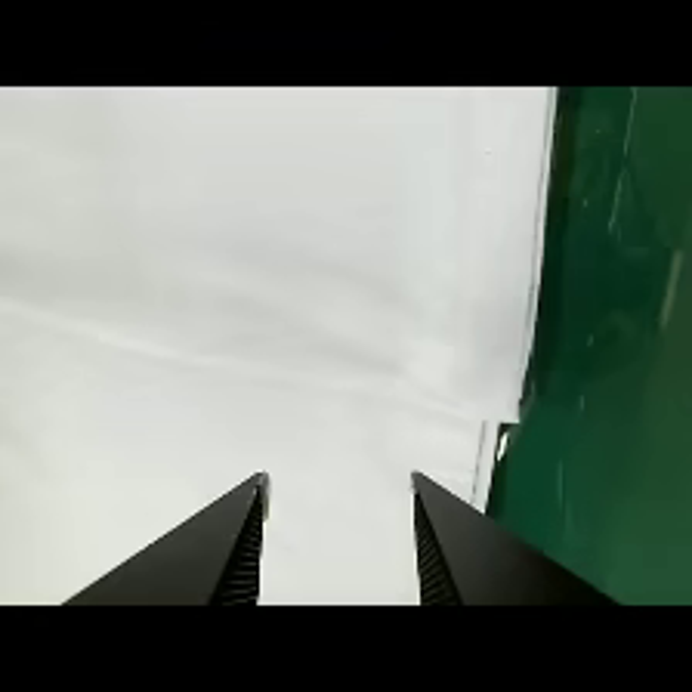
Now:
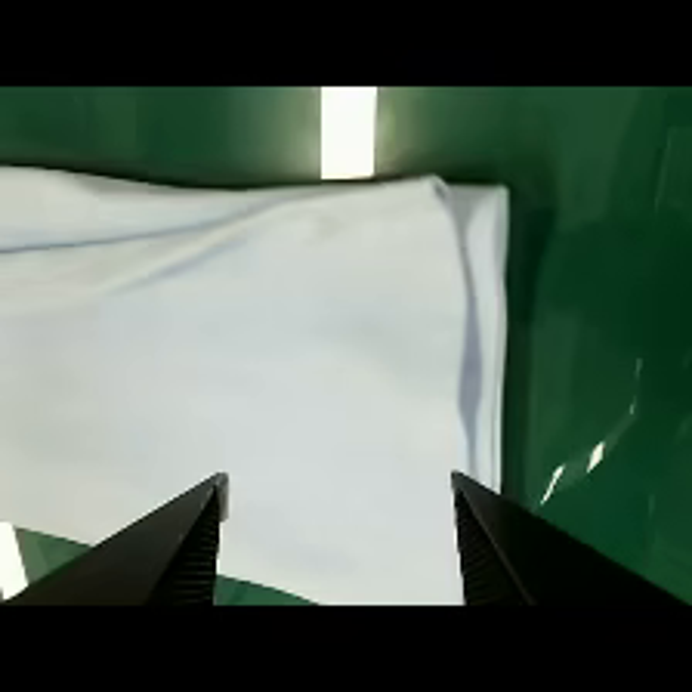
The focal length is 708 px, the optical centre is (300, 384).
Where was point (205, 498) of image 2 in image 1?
on the gripper
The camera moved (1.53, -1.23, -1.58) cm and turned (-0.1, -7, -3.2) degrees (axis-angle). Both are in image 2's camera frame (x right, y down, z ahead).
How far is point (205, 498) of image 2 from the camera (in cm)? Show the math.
Same point in image 1: it moves with the camera, so can't triangulate
Depth ~ 15.0 cm
